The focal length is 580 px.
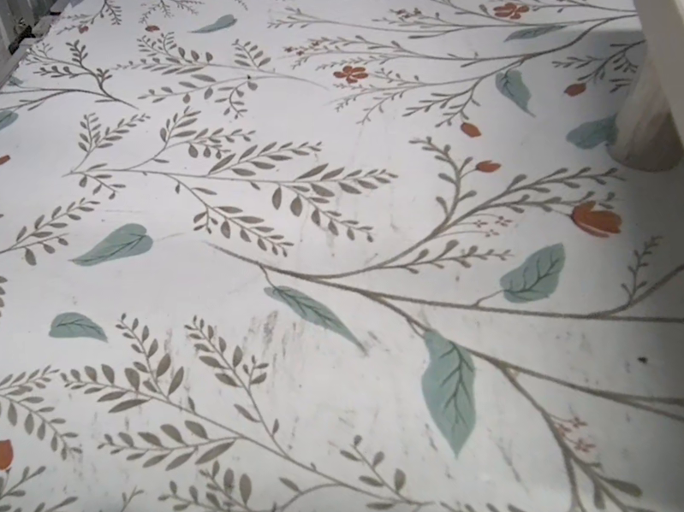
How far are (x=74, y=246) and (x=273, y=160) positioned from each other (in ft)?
0.30

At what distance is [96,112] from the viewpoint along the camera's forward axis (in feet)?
0.91

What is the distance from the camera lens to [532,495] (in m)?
0.16

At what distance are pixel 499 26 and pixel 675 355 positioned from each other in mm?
187

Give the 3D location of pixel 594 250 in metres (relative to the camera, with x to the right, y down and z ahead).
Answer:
(0.080, 0.000, 0.220)

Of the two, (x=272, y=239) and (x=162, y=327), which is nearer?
(x=162, y=327)

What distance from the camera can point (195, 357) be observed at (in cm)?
18.1

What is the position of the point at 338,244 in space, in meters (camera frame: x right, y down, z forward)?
(-0.003, -0.003, 0.219)

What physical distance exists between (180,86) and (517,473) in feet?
0.74

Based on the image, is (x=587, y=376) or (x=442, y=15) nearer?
(x=587, y=376)

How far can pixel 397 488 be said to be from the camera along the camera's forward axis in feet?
0.52

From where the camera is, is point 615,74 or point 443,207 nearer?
point 443,207

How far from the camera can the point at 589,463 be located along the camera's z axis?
166 mm

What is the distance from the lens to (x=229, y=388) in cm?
17.5

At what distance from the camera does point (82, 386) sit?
0.17 metres

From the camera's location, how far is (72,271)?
20.5 centimetres

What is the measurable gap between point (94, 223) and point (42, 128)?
0.264 ft

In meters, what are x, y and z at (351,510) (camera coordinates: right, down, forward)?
(0.002, 0.063, 0.152)

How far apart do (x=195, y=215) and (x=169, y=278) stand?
0.107ft

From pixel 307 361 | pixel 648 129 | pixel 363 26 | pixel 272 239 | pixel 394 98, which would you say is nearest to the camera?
pixel 307 361

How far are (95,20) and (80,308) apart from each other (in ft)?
0.72

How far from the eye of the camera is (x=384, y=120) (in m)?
0.27

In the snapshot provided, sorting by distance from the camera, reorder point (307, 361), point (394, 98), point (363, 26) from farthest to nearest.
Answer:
point (363, 26)
point (394, 98)
point (307, 361)
